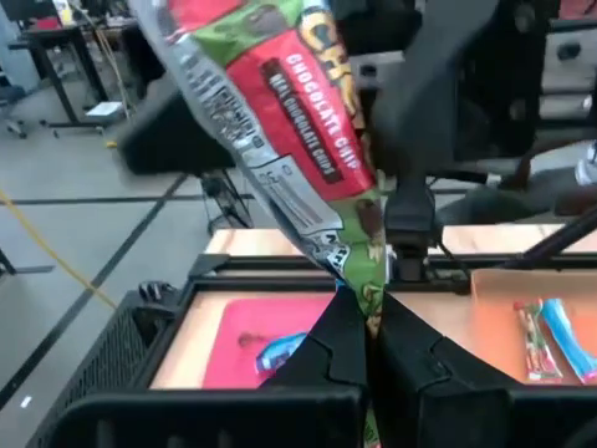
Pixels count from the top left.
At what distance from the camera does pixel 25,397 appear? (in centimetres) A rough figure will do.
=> The camera is 166 cm from pixel 25,397.
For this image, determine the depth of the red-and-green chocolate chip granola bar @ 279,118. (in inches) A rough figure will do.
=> About 3 in.
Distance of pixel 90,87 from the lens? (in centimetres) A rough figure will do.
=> 435 cm, roughly.
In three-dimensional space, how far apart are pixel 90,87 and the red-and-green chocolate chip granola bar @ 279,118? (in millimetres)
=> That's roughly 4996 mm.
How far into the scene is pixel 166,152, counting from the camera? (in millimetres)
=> Approximately 108 mm.
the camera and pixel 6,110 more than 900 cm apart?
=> no
